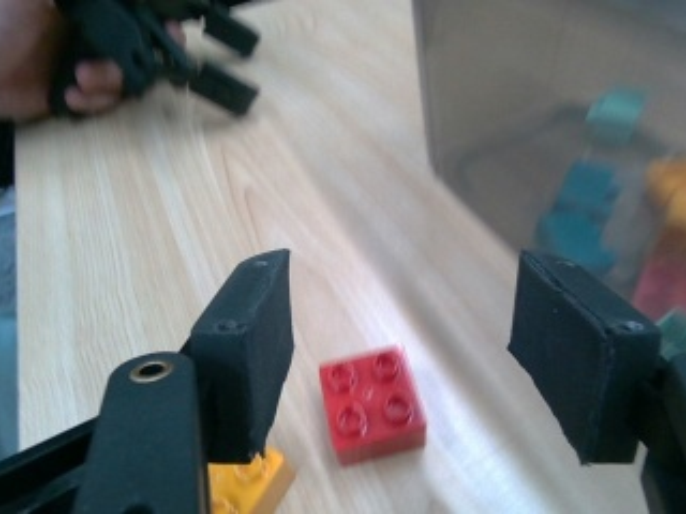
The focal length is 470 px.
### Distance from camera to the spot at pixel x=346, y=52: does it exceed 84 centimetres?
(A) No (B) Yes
A

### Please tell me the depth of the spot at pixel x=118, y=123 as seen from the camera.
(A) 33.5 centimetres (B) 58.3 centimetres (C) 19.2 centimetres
A

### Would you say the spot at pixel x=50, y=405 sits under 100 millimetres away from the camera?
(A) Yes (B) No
B

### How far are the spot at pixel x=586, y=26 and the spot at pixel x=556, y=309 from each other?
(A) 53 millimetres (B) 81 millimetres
B

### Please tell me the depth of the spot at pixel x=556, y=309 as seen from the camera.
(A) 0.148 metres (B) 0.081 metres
B

